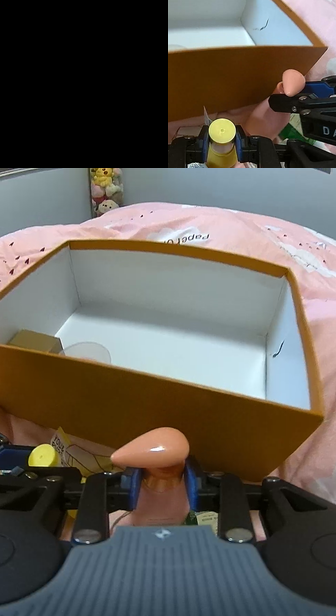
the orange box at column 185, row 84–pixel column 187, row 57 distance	1.3 in
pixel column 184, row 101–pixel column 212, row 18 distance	9.4 in
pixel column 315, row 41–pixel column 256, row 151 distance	7.7 in
